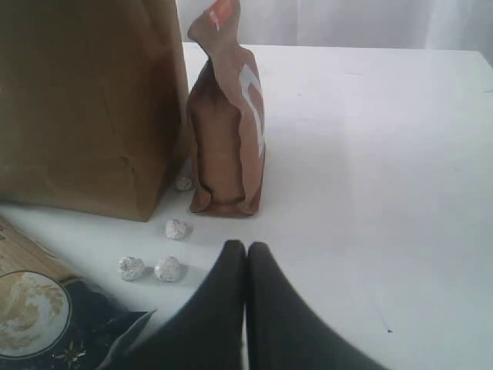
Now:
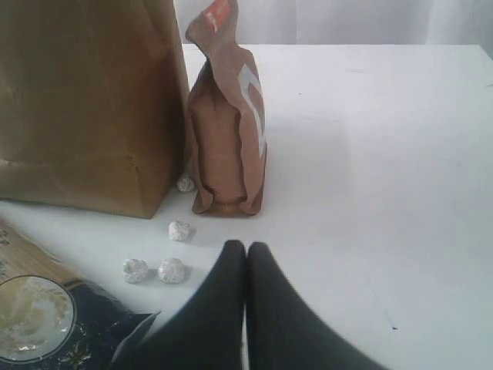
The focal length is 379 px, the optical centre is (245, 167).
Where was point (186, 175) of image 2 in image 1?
[183, 174]
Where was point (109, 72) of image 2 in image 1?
[110, 68]
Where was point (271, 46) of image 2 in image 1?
[272, 47]
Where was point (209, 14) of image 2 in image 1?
[211, 13]
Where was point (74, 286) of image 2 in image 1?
[70, 282]
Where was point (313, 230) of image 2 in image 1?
[311, 232]
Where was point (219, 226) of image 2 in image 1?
[217, 225]
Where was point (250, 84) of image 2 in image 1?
[251, 84]
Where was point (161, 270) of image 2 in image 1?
[157, 268]
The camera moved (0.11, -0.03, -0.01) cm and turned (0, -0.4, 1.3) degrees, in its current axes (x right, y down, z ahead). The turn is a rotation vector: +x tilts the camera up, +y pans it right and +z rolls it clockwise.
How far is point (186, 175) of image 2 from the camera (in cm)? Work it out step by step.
Same point in image 1: (183, 174)
Lens distortion: small
Corrected for the turn = (183, 174) rotated by (0, 0.4, -1.3) degrees = (186, 175)
Disparity in x = 186 - 186 = 0 px, too small to triangulate
Depth ≈ 42.3 cm
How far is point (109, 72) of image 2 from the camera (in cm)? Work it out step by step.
Same point in image 1: (110, 68)
Lens distortion: small
Corrected for the turn = (110, 68) rotated by (0, 0.4, -1.3) degrees = (111, 71)
Disparity in x = 111 - 109 = 2 px, too small to triangulate
Depth ≈ 28.3 cm
